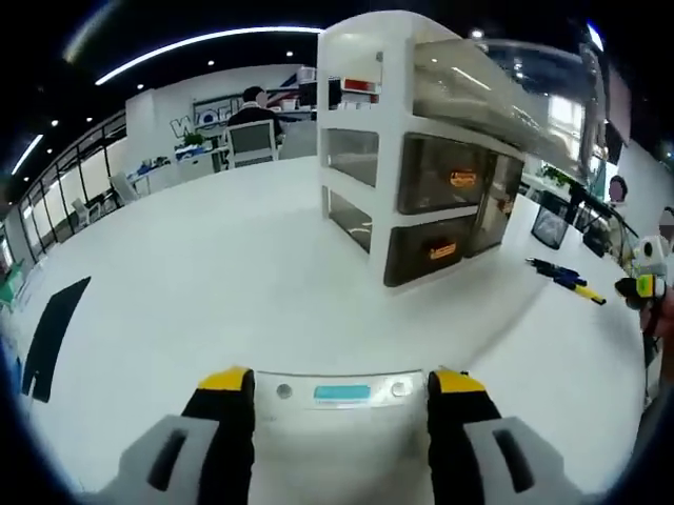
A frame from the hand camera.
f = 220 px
[INFO] depth of the spot at pixel <516, 245>: 11 inches
[INFO] the spot at pixel <414, 270> depth estimate: 8 inches
[INFO] the spot at pixel <434, 385> range from camera: 3 inches
